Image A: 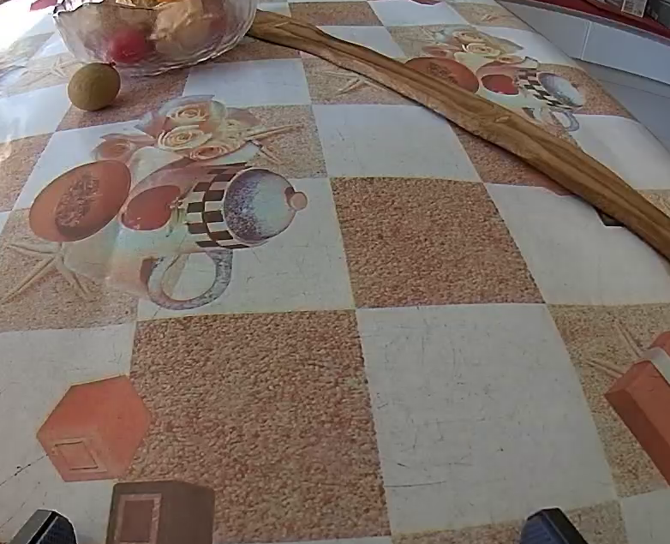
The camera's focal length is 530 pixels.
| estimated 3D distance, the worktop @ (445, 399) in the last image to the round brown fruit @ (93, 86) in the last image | 0.217 m |
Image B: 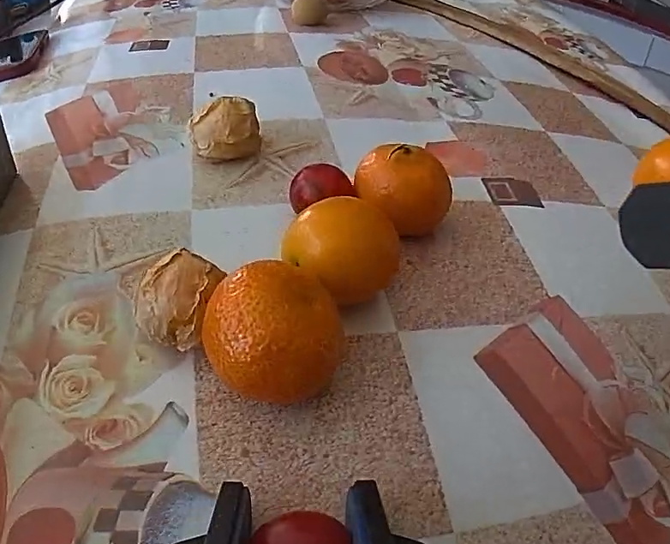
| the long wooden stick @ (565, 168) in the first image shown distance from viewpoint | 0.201 m |
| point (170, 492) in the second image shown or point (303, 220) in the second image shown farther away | Point (303, 220) in the second image shown |
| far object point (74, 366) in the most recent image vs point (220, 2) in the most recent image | Point (220, 2) in the most recent image |
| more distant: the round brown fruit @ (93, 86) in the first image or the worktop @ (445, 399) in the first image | The round brown fruit |
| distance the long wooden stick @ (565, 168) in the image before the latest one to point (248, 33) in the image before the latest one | 0.219 m |
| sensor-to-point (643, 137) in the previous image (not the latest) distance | 0.247 m |
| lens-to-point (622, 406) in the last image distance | 0.154 m |
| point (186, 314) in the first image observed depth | 0.147 m |
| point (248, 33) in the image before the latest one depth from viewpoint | 0.318 m |
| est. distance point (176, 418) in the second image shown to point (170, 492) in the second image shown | 0.022 m |
